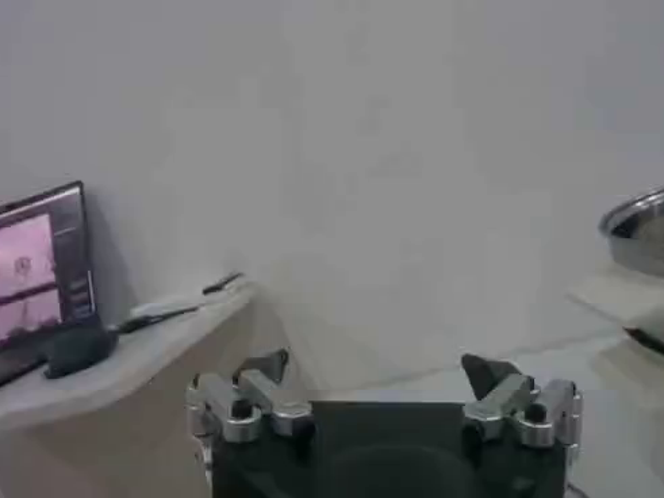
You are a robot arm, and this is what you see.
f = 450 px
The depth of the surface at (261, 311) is 74.3 cm.
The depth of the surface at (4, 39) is 80.0 cm.
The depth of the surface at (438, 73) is 61.9 cm.
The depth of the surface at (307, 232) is 70.6 cm.
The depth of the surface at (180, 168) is 74.8 cm.
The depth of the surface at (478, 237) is 63.9 cm.
